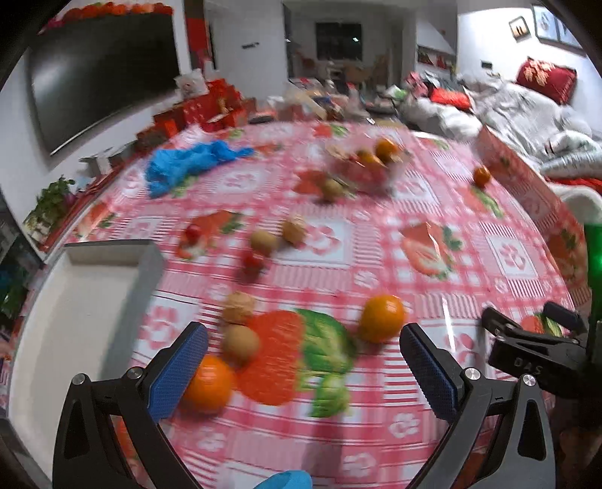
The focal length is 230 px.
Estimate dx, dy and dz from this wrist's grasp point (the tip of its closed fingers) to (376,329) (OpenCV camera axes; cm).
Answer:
(4.9, 1.3, 1.4)

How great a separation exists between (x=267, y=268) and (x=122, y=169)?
187.4cm

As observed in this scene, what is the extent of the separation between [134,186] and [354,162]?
0.41 meters

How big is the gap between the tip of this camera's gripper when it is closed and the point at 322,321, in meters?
0.05

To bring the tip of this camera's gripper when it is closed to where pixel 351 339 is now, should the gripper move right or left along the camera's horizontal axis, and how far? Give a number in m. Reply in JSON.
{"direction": "right", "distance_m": 0.036}

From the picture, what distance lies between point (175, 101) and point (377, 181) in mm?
3028

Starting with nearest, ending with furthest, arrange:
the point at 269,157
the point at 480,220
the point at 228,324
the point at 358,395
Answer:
the point at 358,395
the point at 228,324
the point at 480,220
the point at 269,157

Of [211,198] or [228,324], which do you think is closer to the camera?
[228,324]

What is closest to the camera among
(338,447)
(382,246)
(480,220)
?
(338,447)

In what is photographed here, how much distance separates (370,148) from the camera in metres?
0.33

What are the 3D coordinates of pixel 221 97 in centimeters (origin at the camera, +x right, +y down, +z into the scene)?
(-89.9, -176.9, 200.6)

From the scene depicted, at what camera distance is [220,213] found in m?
0.28

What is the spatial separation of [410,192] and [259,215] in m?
0.21

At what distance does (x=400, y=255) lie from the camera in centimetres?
21.7

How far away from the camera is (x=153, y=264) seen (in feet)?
0.61

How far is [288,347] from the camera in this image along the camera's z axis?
0.16m

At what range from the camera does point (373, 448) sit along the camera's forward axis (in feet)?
0.35

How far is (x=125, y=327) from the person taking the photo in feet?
0.46

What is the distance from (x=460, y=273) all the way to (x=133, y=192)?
1.744 feet

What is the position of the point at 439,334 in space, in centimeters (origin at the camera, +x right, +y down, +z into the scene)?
(11.0, 6.2, 15.6)

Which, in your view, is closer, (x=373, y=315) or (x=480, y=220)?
(x=373, y=315)

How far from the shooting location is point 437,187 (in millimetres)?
308

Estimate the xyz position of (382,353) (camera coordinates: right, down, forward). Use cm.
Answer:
(5.9, 7.1, 15.3)

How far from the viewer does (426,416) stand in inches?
4.51

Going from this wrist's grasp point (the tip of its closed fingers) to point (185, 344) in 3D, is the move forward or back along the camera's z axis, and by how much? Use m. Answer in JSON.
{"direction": "back", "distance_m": 0.044}

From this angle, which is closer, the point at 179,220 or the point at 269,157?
the point at 179,220

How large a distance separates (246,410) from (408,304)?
15.1 centimetres
